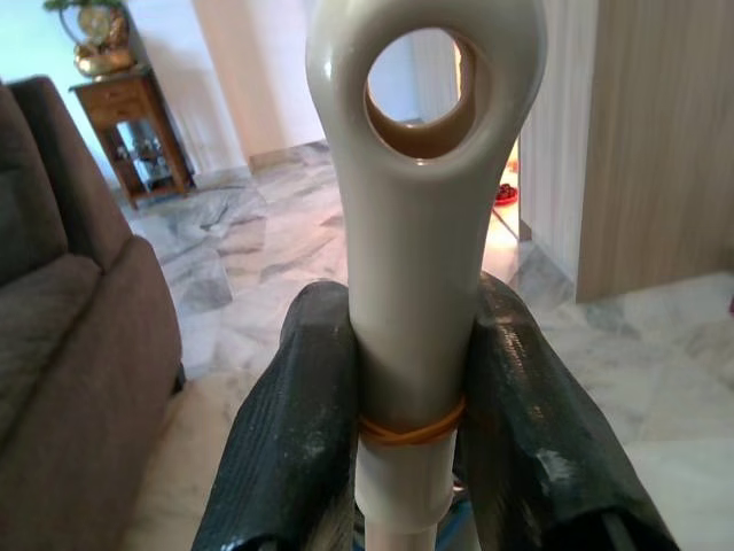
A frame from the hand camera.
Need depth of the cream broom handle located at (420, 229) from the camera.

6.2cm

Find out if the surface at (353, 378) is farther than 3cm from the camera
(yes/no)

Yes

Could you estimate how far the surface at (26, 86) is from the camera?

89.9cm

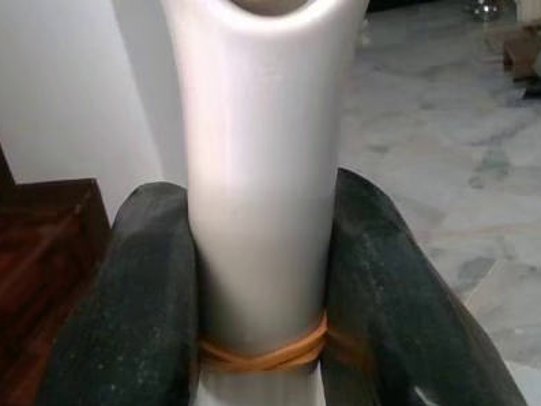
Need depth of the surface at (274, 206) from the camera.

6.9cm

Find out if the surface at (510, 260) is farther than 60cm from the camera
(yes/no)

Yes

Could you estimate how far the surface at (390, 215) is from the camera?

8.1cm

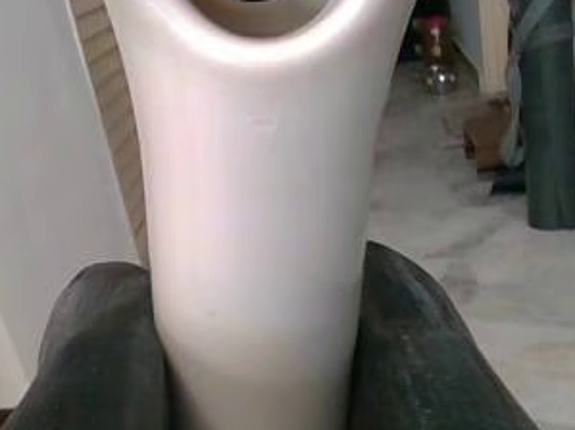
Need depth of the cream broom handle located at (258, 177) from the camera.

6.5cm

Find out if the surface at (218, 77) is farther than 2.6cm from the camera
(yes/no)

Yes

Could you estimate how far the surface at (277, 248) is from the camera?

6.7cm

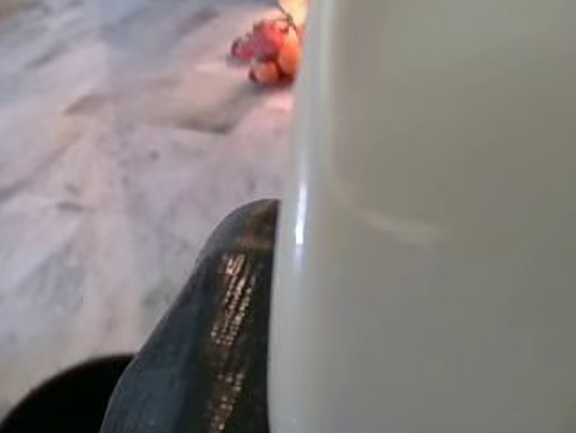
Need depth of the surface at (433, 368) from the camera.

6.1cm

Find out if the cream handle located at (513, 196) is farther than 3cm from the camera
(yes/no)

Yes

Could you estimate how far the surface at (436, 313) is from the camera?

6.0cm

